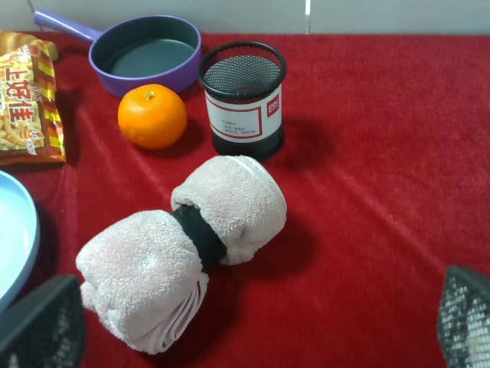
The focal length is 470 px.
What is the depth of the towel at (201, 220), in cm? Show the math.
Actual size ≈ 17.8 cm
Opposite edges: (101, 322), (259, 163)
Size in pixels = √((259 - 101)² + (322 - 163)²) = 224 px
Depth = focal length × actual size / size in pixels = 470 × 17.8 / 224 = 37.3 cm
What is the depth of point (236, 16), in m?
0.67
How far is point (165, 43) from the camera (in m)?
0.66
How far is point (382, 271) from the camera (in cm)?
40.8
